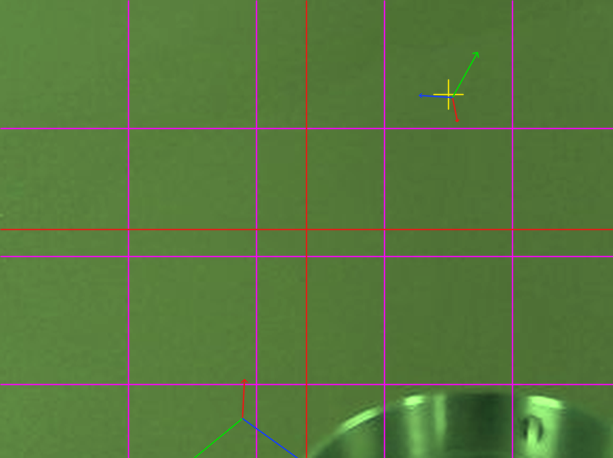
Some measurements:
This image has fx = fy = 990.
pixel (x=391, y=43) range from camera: 37.4 cm
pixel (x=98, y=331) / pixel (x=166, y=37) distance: 14.9 cm
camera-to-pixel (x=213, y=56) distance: 39.0 cm
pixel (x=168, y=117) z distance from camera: 36.9 cm
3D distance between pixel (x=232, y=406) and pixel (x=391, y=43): 16.4 cm
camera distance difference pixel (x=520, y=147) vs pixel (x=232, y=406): 4.8 cm
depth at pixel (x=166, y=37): 40.5 cm
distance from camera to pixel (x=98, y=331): 30.2 cm
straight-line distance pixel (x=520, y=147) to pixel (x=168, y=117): 13.0 cm
